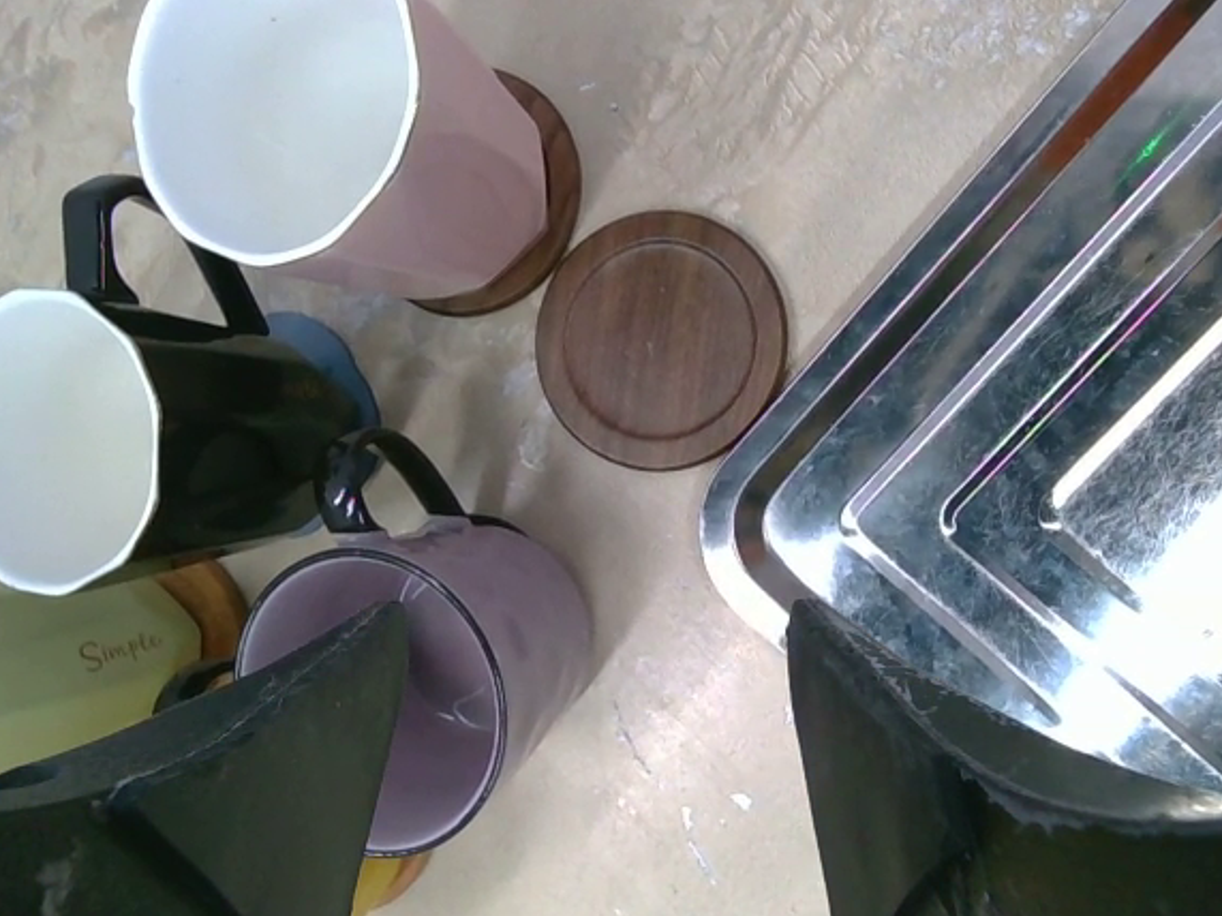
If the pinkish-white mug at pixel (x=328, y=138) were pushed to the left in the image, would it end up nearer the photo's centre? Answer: no
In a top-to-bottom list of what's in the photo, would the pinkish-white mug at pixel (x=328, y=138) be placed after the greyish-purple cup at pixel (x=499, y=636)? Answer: no
